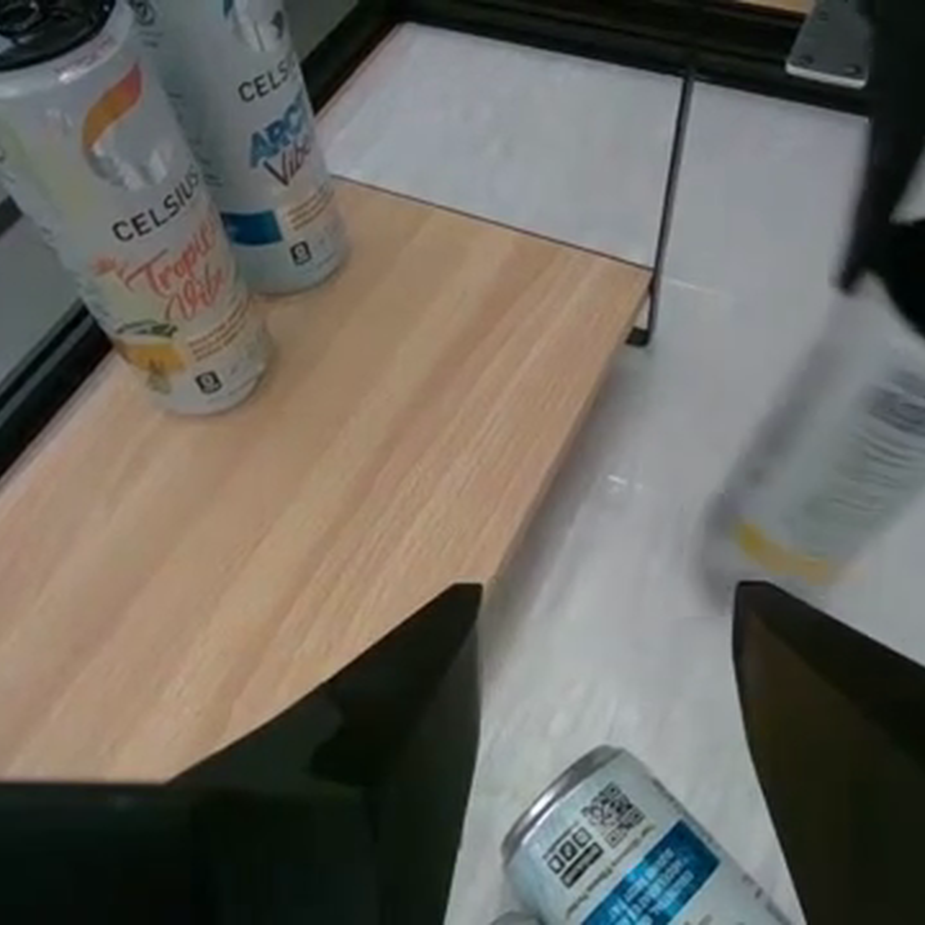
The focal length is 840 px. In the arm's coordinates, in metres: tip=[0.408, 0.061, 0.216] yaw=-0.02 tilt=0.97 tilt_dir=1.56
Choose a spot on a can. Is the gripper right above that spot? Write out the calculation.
Can: at (42, 75)
Where the gripper would land: (568, 863)
Offset right in the image ≈ -0.142 m
Offset up in the image ≈ 0.168 m
Image right, in the arm's axes = (cos(yaw), sin(yaw)) = (cos(-0.02), sin(-0.02)) = (1.000, -0.020)
Image up, in the arm's axes = (-sin(yaw), cos(yaw)) = (0.020, 1.000)
Move = offset right × image right + offset up × image up = -0.142 × (1.000, -0.020) + 0.168 × (0.020, 1.000) = (-0.139, 0.171) m
Target = tip + move = (0.408, 0.061) + (-0.139, 0.171) = (0.269, 0.232) m
Length of the move = √((-0.139)² + 0.171²) = 0.220 m
Lined up (within 0.02 m)? 0.220 ≥ 0.02, so no
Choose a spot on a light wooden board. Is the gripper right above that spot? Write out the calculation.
Light wooden board: at (191, 556)
Where the gripper would land: (568, 863)
Offset right in the image ≈ -0.139 m
Offset up in the image ≈ 0.108 m
Image right, in the arm's axes = (cos(yaw), sin(yaw)) = (cos(-0.02), sin(-0.02)) = (1.000, -0.020)
Image up, in the arm's axes = (-sin(yaw), cos(yaw)) = (0.020, 1.000)
Move = offset right × image right + offset up × image up = -0.139 × (1.000, -0.020) + 0.108 × (0.020, 1.000) = (-0.137, 0.111) m
Target = tip + move = (0.408, 0.061) + (-0.137, 0.111) = (0.271, 0.172) m
Length of the move = √((-0.137)² + 0.111²) = 0.176 m
Lined up (within 0.02 m)? 0.176 ≥ 0.02, so no
